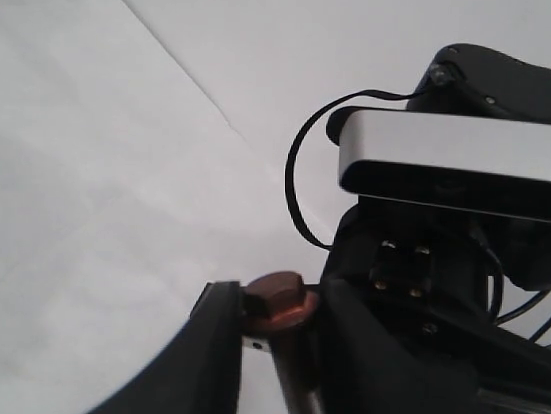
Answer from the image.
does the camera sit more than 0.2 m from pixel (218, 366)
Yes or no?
no
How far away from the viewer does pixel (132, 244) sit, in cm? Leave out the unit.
51.6
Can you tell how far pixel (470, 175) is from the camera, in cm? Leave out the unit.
16.4
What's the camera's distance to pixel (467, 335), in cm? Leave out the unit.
15.6
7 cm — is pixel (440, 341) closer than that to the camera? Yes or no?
no
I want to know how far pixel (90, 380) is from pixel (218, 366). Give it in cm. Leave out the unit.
36.9
